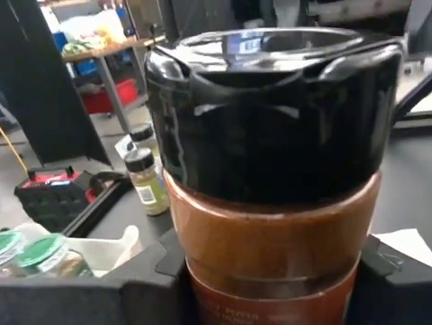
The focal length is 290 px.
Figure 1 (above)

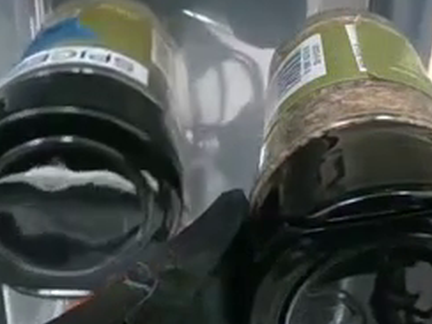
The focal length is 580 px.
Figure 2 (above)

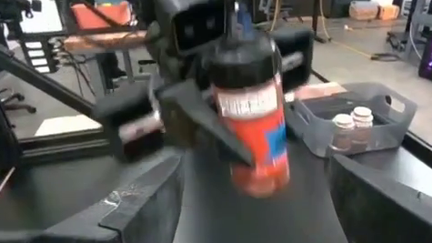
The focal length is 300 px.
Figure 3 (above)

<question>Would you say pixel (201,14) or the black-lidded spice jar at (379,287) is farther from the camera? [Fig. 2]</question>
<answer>pixel (201,14)</answer>
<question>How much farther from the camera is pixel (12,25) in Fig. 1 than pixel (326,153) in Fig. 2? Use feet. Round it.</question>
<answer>8</answer>
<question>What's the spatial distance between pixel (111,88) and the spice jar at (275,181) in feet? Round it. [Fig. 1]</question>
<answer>10</answer>
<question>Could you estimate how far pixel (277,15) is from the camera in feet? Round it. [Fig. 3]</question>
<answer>14</answer>
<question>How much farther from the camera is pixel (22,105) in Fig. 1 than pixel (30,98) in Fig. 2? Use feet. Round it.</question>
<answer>9</answer>
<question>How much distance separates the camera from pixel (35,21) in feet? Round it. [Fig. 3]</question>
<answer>5</answer>
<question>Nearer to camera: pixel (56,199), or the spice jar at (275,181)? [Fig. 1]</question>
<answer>spice jar at (275,181)</answer>
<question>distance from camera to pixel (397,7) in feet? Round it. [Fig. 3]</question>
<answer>16</answer>
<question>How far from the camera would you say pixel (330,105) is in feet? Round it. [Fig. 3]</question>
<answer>2</answer>
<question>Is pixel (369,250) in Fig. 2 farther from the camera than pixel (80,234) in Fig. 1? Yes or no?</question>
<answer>no</answer>
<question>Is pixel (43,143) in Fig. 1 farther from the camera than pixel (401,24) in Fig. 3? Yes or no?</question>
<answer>no</answer>
